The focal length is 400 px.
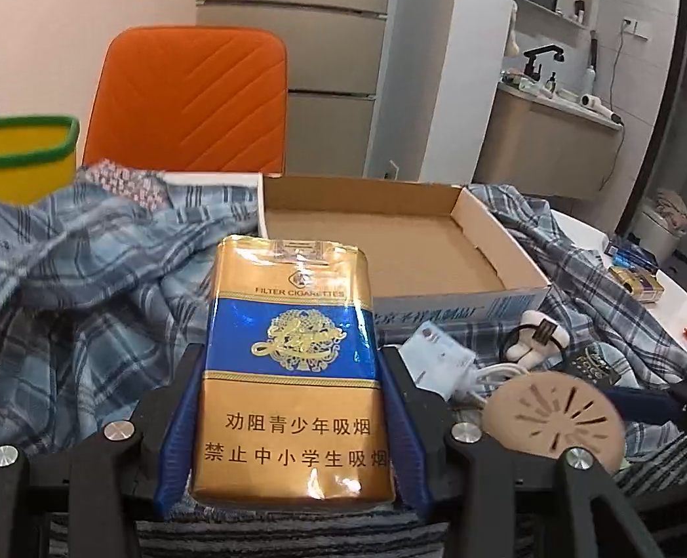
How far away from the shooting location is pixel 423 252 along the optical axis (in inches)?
15.68

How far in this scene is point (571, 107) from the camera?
53.19 inches

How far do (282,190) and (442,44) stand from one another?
1062mm

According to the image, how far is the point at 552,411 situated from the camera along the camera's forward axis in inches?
6.80

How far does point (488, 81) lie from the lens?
120.8 cm

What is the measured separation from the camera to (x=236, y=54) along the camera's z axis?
57.4 cm

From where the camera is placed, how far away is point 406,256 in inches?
15.26

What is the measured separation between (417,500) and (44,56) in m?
1.758

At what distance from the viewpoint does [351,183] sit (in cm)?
41.4

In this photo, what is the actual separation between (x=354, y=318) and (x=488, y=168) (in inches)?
62.03

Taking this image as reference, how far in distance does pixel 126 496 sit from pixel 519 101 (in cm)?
155.6

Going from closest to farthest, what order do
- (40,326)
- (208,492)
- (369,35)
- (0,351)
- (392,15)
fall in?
1. (208,492)
2. (0,351)
3. (40,326)
4. (369,35)
5. (392,15)

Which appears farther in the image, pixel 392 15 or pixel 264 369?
pixel 392 15

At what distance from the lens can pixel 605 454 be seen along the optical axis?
146 mm

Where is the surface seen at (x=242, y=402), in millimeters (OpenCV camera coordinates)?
(-24, 31, 96)

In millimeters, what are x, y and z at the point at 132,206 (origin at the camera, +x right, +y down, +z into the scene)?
(-200, -68, 342)

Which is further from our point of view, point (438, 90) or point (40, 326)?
point (438, 90)

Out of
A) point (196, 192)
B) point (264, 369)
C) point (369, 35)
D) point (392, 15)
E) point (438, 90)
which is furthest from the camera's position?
point (392, 15)

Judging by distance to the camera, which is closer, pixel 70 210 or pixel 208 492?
pixel 208 492

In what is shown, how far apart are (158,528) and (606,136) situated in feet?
6.627

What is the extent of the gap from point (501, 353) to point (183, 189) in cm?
35.9

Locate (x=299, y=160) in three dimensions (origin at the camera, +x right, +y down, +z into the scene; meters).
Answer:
(-0.124, -0.345, 1.139)

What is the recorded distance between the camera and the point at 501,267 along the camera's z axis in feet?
1.264
